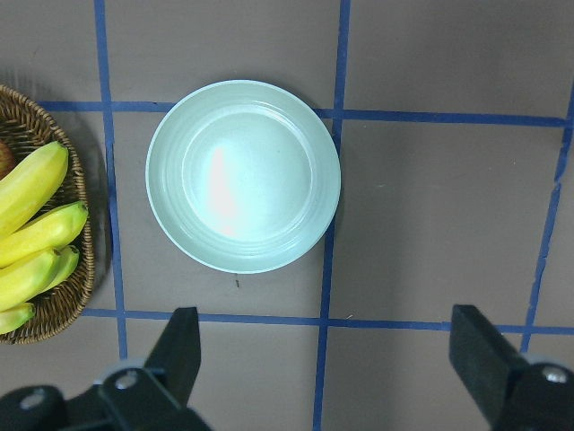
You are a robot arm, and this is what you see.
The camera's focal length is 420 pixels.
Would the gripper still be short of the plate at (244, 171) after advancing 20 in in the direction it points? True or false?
False.
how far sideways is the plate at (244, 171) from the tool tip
Looks like 2.8 in left.
